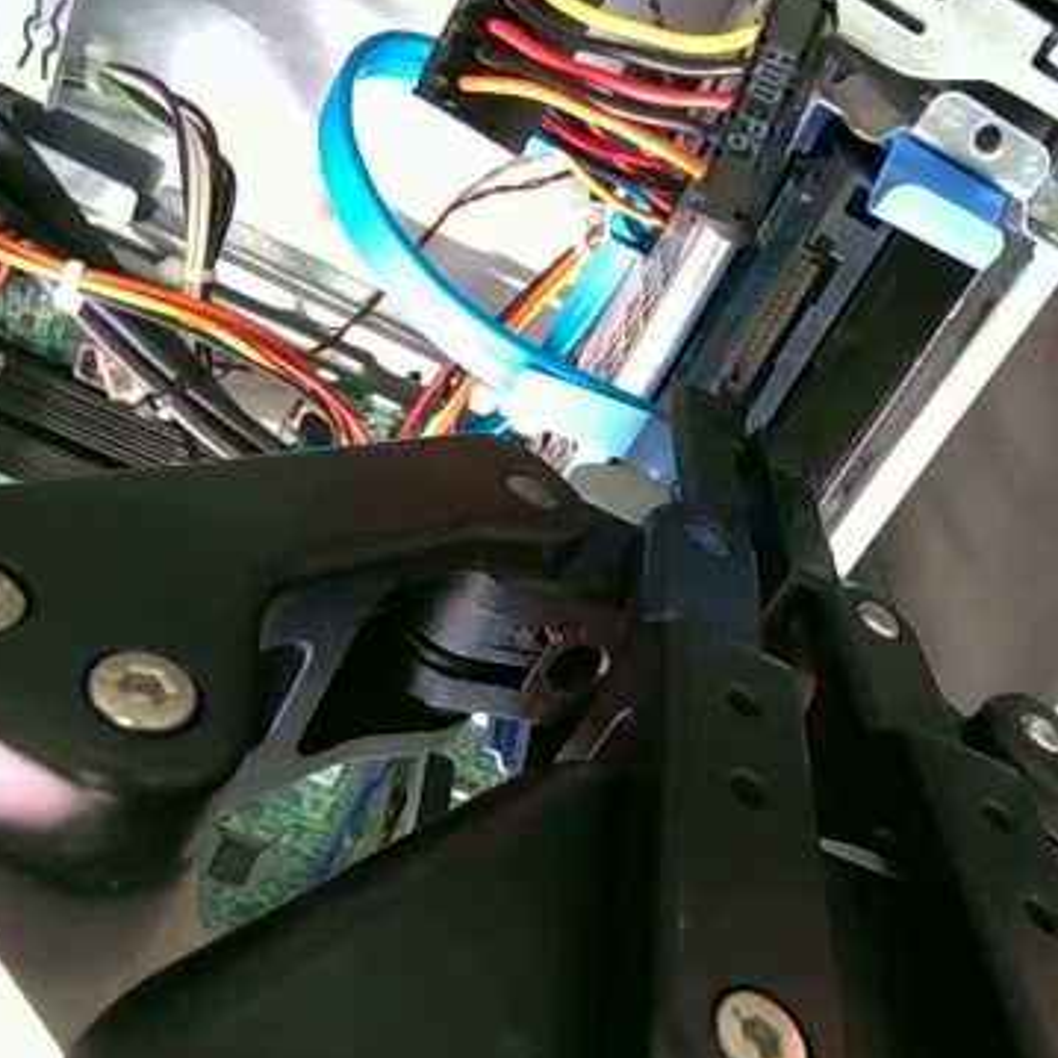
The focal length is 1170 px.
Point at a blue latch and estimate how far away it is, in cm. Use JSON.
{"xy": [947, 172], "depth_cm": 14.2}
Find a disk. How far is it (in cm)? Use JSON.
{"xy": [782, 299], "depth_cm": 15.7}
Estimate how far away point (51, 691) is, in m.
0.070
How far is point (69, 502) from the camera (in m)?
0.084
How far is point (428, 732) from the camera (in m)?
0.117
